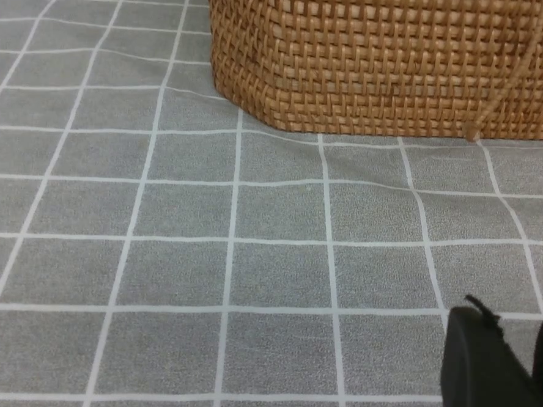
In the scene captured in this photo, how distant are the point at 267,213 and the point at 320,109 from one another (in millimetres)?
77

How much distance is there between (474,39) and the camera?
291mm

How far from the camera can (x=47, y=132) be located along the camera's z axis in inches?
12.67

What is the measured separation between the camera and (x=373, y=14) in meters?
0.283

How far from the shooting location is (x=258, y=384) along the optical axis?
219mm

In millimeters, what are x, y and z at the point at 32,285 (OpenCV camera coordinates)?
(-105, 36, 249)

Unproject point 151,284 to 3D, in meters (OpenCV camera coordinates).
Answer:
(-0.054, 0.036, 0.251)

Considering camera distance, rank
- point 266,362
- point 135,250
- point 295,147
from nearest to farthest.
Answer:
point 266,362 < point 135,250 < point 295,147

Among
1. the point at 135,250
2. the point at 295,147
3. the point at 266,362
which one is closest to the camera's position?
the point at 266,362

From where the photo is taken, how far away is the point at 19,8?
0.418 m

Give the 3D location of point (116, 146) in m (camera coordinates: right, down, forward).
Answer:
(-0.087, -0.032, 0.317)

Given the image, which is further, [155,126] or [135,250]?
[155,126]

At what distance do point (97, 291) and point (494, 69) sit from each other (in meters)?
0.237

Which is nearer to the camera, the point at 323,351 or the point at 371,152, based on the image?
the point at 323,351

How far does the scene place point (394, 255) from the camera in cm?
26.9

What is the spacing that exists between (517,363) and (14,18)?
421 millimetres

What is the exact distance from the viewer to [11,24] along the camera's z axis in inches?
15.86

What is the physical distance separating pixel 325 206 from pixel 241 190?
0.046 metres

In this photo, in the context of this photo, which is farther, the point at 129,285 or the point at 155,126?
the point at 155,126

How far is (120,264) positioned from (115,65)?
0.169 m

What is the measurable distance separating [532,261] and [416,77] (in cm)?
11.7

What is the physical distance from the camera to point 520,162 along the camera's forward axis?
32.3cm

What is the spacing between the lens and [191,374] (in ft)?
0.726
